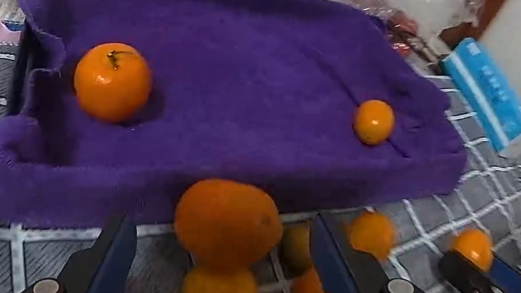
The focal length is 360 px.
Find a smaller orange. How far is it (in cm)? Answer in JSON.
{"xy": [374, 121], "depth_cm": 24.6}
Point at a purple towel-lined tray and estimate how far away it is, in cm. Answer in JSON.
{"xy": [229, 49], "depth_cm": 27.8}
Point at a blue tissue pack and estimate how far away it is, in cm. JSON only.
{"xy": [490, 90], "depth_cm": 35.6}
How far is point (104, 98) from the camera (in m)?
0.17
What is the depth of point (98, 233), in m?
0.15
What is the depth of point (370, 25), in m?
0.35
